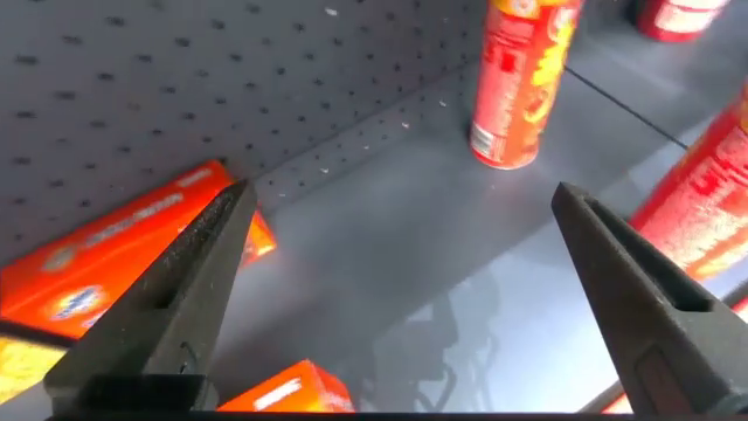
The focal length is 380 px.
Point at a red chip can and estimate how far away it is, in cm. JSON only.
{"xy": [531, 25], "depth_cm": 26.8}
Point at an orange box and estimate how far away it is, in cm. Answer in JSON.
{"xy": [305, 390], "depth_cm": 21.3}
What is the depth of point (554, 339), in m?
0.298
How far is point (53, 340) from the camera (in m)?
0.313
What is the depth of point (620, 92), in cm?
42.4
